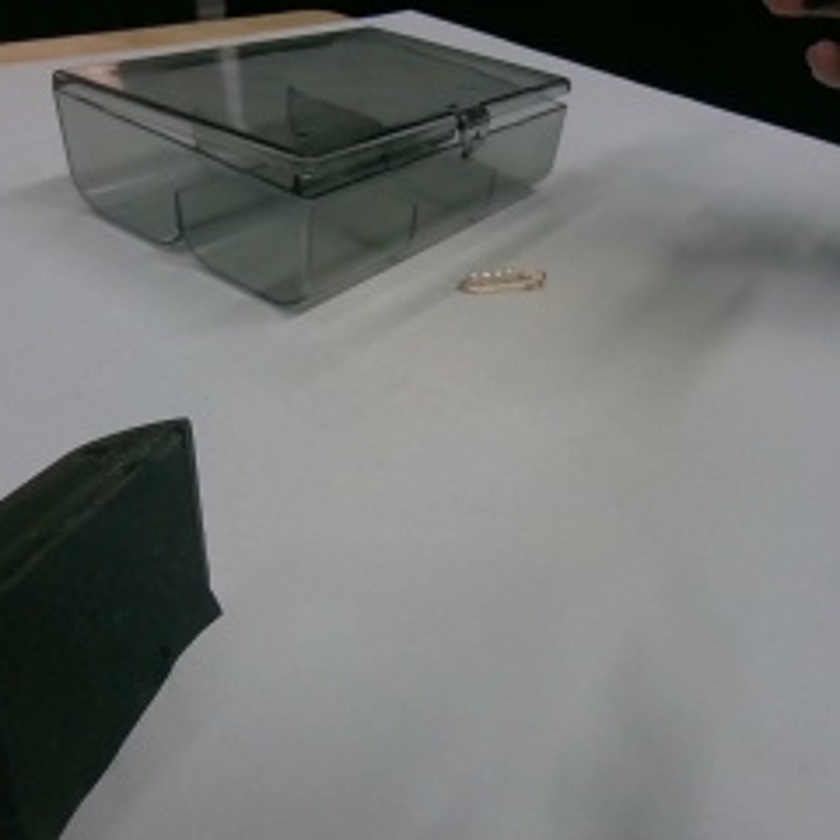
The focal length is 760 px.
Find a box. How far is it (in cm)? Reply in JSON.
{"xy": [295, 155], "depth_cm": 23.7}
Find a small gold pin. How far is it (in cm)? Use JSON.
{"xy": [512, 278], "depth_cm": 31.2}
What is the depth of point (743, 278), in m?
0.35
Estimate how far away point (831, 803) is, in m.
0.16
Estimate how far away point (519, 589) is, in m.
0.19
